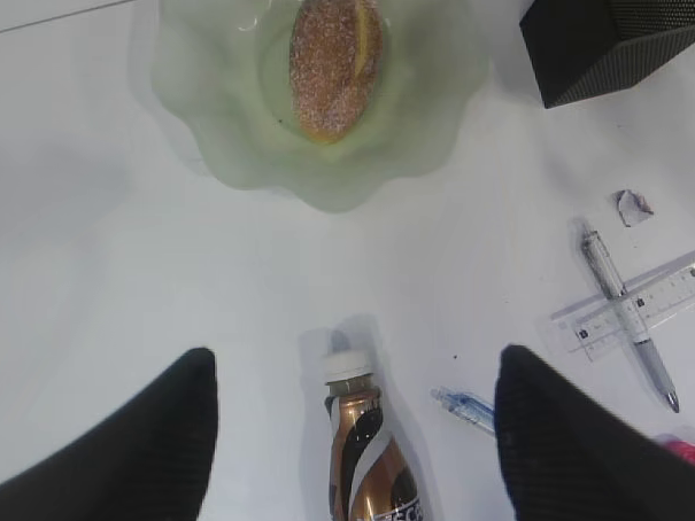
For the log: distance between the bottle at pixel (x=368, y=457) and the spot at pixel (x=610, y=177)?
270 mm
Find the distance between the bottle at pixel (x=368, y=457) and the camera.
351 mm
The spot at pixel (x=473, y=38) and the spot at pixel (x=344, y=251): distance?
170 mm
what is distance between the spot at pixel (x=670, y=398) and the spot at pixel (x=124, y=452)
421 mm
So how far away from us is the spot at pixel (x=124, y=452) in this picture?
81 mm
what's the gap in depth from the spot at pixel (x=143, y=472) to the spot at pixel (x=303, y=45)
273 mm
